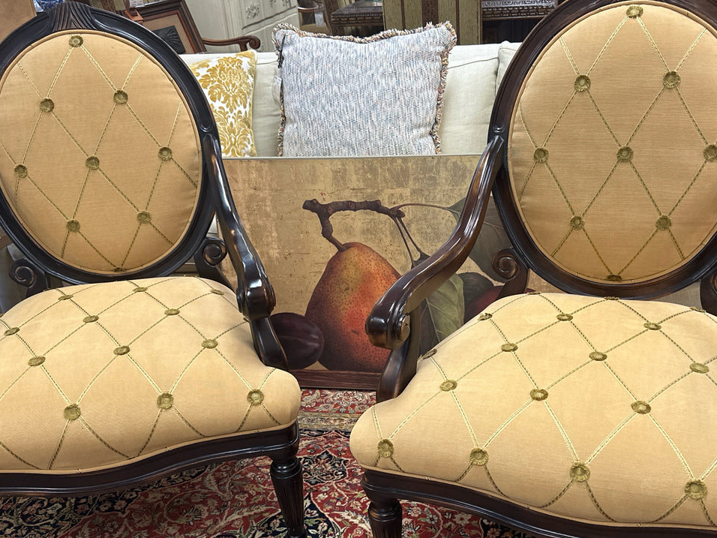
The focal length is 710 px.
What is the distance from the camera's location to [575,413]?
106cm

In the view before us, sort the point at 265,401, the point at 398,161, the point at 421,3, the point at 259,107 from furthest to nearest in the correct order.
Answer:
the point at 421,3 > the point at 259,107 > the point at 398,161 > the point at 265,401

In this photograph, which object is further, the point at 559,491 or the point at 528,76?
the point at 528,76

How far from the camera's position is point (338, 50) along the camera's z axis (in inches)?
81.5

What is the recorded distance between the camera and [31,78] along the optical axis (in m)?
1.60

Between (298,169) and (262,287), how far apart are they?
0.66 m

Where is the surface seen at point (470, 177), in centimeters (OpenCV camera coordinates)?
(28, -23, 180)

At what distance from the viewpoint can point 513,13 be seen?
3630mm

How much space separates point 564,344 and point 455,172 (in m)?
0.72

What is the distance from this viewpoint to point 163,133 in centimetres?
159

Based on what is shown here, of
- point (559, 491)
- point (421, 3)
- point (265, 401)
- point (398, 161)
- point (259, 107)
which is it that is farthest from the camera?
point (421, 3)

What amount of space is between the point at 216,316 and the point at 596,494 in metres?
0.81

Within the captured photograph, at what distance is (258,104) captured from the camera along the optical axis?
228cm

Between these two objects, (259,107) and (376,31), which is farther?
(376,31)

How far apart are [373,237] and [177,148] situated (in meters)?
0.57

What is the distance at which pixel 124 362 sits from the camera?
1.32 meters

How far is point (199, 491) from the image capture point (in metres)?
1.69

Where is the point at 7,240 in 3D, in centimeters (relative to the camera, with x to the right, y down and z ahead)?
(-96, -7, 202)

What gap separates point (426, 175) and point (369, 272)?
1.01 feet

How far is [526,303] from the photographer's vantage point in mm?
1363

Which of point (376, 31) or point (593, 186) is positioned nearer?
point (593, 186)

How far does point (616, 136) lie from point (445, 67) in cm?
79

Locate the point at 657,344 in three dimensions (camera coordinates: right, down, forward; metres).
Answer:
(0.51, 0.13, 1.19)
